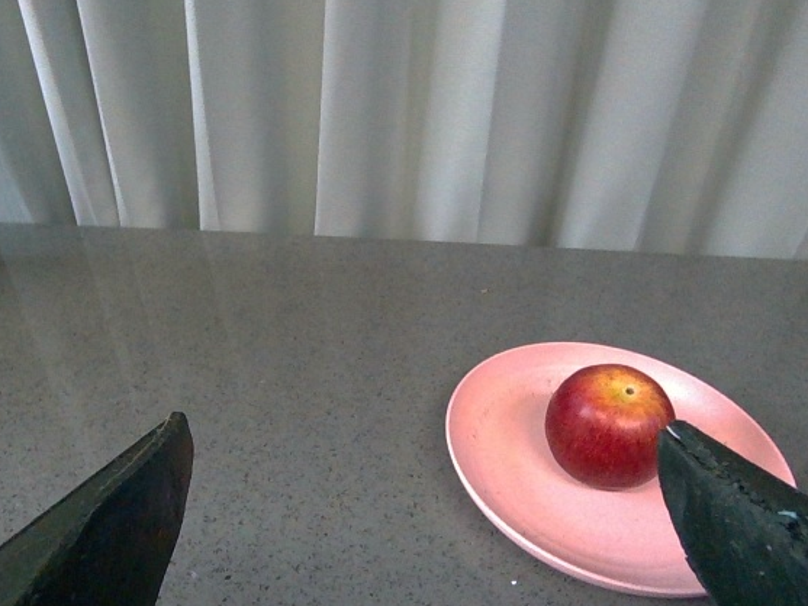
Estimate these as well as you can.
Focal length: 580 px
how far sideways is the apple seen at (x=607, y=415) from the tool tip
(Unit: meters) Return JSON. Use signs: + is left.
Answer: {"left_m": -0.140}
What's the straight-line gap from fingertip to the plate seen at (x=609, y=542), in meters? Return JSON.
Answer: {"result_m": 0.310}
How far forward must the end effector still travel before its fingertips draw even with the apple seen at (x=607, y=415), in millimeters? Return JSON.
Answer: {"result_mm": 199}
